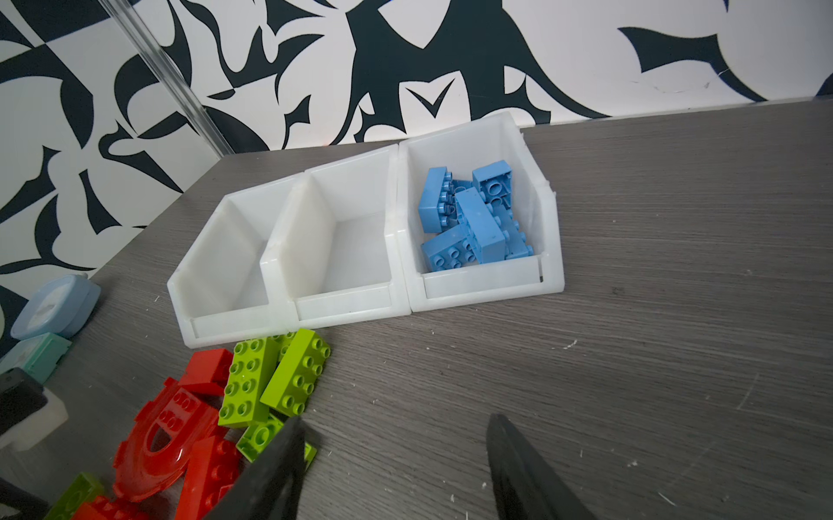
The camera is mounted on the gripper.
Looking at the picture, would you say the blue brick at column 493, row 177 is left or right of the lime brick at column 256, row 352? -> right
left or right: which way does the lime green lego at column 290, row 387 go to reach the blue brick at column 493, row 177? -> right
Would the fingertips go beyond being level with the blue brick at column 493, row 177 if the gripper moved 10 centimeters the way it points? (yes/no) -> No.
